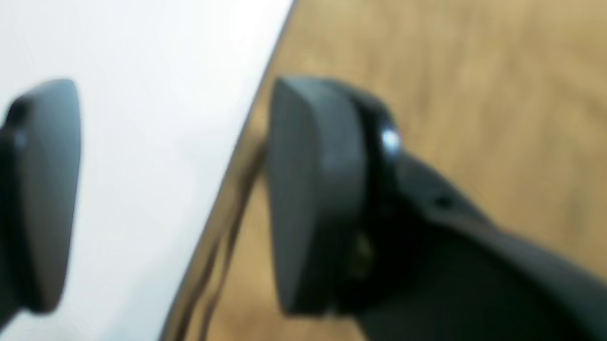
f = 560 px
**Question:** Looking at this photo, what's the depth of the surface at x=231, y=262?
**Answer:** 21.3cm

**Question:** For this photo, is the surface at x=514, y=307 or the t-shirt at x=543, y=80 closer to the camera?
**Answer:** the surface at x=514, y=307

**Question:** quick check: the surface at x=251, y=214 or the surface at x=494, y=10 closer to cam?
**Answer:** the surface at x=251, y=214

